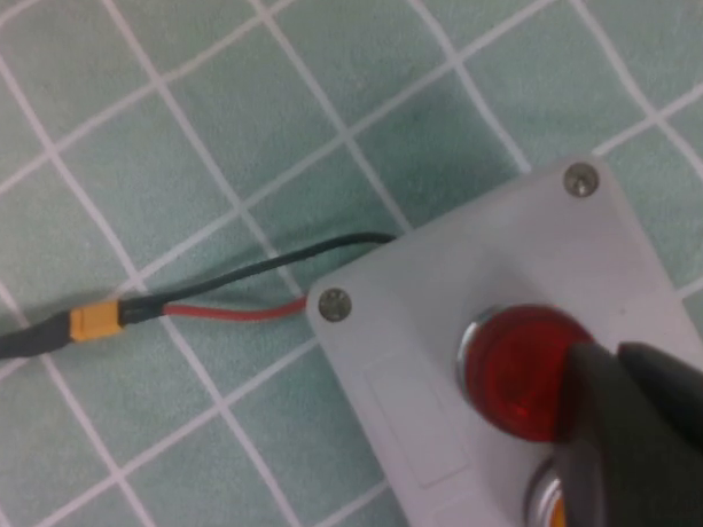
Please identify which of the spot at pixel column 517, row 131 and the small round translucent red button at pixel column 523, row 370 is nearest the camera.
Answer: The small round translucent red button at pixel column 523, row 370
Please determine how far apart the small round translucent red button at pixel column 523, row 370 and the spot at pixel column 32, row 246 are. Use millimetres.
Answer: About 169 mm
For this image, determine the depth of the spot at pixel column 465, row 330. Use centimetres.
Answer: About 15.0 cm
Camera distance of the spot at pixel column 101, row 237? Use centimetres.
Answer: About 22.6 cm
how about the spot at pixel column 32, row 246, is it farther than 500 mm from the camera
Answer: No
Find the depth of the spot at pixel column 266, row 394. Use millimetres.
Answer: About 219 mm
